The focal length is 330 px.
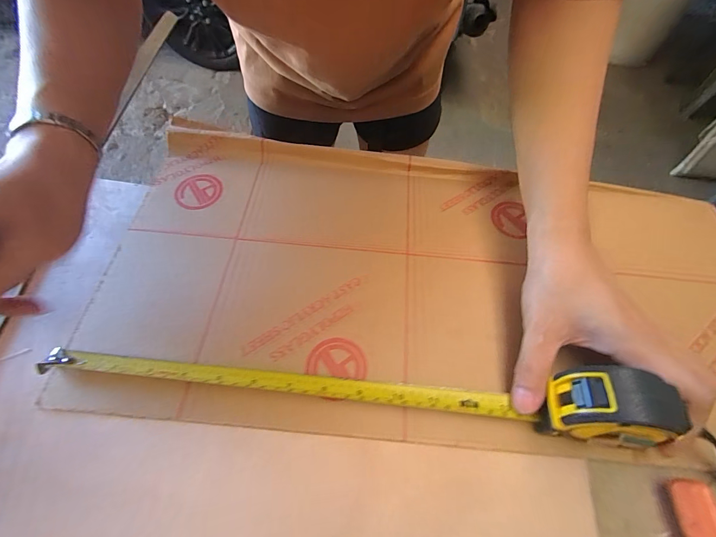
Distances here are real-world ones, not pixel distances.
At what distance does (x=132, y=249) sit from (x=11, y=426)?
14.8cm

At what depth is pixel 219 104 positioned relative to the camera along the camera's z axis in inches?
65.17

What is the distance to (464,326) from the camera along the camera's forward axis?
27.1 cm

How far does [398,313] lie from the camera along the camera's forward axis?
0.274 metres

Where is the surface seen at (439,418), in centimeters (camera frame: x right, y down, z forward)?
(5.8, 10.7, 23.6)

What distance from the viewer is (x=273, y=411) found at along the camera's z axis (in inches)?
9.20

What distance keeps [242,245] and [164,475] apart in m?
0.179

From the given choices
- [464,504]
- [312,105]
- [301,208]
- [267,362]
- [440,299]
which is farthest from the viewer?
[312,105]

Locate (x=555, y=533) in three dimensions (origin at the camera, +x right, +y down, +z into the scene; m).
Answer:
(0.122, 0.163, 0.204)

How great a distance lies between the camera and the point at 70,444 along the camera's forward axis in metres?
0.224

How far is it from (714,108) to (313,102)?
6.896 feet

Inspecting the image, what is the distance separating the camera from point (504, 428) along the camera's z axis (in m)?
0.236

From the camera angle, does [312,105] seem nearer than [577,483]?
No

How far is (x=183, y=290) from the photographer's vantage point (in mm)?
281

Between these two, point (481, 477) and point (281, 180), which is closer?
point (481, 477)

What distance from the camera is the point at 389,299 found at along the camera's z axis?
0.281m

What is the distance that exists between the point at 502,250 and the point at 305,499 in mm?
253

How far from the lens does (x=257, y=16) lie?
0.889ft

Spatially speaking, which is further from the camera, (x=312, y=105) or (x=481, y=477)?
(x=312, y=105)

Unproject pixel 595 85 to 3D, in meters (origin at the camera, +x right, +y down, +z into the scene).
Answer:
(0.189, -0.146, 0.264)

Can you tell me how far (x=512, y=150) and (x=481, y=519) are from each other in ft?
5.403

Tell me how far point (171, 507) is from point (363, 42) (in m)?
0.379

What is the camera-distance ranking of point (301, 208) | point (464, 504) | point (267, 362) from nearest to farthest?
point (464, 504) < point (267, 362) < point (301, 208)
